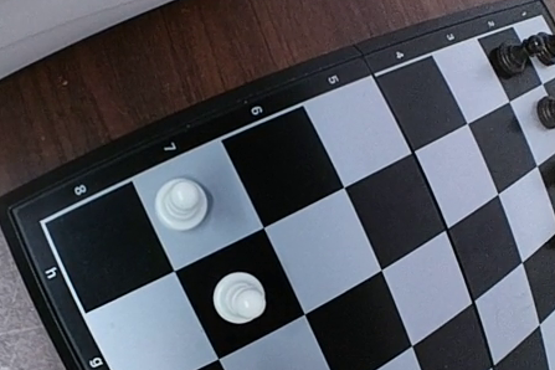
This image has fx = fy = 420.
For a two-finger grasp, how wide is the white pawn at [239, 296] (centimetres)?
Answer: 1.6 centimetres
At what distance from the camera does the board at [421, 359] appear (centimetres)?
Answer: 13.8 centimetres
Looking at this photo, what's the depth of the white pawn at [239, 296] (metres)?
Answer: 0.126 metres
